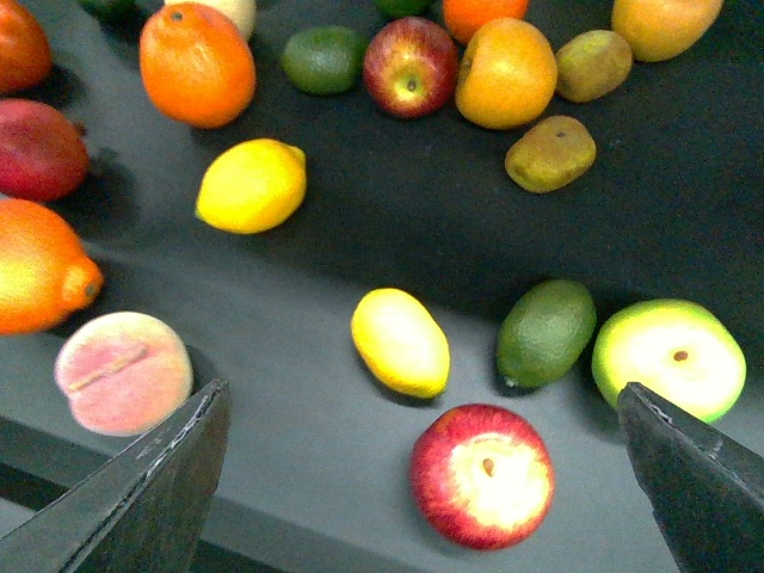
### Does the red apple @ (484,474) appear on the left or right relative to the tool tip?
right

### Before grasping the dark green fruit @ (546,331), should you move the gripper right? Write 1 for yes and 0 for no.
1

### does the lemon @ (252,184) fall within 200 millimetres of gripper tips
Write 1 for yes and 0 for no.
0

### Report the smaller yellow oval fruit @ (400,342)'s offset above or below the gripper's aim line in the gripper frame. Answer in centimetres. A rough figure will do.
down by 12 centimetres

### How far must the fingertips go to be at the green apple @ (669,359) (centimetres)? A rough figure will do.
26 centimetres

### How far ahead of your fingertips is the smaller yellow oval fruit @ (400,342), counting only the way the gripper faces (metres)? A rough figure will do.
0.18 metres

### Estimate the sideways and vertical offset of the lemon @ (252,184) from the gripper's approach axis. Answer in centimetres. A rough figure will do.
left by 10 centimetres, then down by 4 centimetres

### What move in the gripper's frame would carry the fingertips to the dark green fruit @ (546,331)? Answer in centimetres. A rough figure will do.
right by 10 centimetres, then down by 11 centimetres, then forward by 19 centimetres

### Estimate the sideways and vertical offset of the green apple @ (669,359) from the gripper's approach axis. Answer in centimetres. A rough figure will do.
right by 17 centimetres, then down by 11 centimetres

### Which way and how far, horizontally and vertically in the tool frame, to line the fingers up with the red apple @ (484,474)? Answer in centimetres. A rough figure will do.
right by 5 centimetres, then down by 15 centimetres

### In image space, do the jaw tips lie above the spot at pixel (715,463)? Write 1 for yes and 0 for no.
1

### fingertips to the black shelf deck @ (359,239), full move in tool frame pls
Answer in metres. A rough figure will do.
left by 0.03 metres, then down by 0.09 metres, then forward by 0.29 metres

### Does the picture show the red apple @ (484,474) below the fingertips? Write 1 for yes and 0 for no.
1

